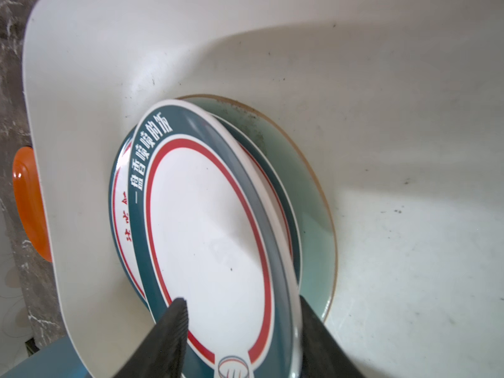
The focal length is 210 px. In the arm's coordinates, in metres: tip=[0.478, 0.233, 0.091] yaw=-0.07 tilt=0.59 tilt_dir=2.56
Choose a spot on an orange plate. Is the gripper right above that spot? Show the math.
Orange plate: pixel (27, 191)
Going straight down, the gripper lands at: (262, 274)
Error right in the image ~ -0.388 m
Error up in the image ~ 0.003 m
Image right, in the arm's axes = (cos(yaw), sin(yaw)) = (cos(-0.07), sin(-0.07)) = (0.998, -0.070)
Image up, in the arm's axes = (-sin(yaw), cos(yaw)) = (0.070, 0.998)
Move = error right * image right + error up * image up = -0.388 * (0.998, -0.070) + 0.003 * (0.070, 0.998) = (-0.387, 0.030) m
New position = tip + move = (0.478, 0.233) + (-0.387, 0.030) = (0.091, 0.263) m
Length of the move = sqrt((-0.387)**2 + 0.030**2) = 0.388 m
Lined up (within 0.02 m)? 0.388 >= 0.02, so no
